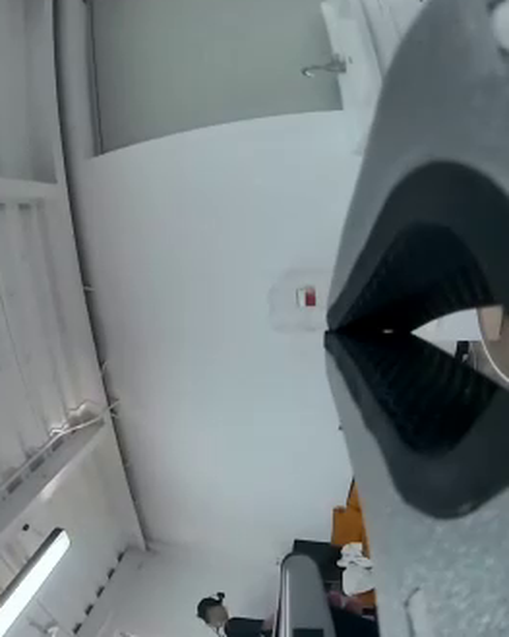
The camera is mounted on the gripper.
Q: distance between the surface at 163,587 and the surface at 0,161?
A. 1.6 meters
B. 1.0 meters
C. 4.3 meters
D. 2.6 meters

C.

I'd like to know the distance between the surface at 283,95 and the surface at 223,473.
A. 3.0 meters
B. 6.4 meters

A.

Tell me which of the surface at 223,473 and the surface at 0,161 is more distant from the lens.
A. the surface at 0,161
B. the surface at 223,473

B.

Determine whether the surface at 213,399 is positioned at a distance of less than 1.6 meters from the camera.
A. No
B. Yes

A.

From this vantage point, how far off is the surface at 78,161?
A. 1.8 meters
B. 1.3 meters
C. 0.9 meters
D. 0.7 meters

A.

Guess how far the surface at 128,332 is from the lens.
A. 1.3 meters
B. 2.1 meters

B.

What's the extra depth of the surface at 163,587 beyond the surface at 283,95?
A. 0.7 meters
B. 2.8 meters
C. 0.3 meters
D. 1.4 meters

A.

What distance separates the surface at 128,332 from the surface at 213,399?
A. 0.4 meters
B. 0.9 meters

B.

